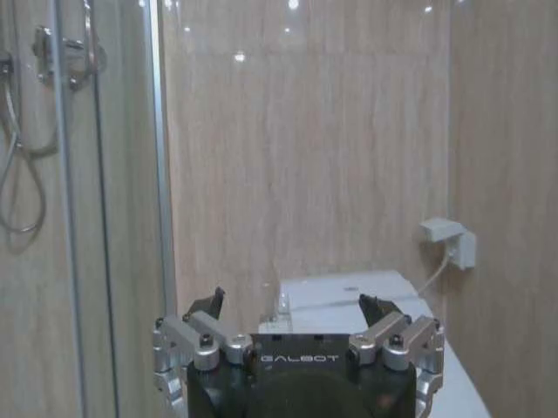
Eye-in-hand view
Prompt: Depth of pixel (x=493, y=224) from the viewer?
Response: 89.5 centimetres.

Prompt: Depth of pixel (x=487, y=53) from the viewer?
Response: 89.7 centimetres.

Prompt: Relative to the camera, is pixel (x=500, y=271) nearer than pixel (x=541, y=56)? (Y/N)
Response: N.

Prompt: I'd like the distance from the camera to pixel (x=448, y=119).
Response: 105.6 centimetres.

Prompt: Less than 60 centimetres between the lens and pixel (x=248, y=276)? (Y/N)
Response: N.

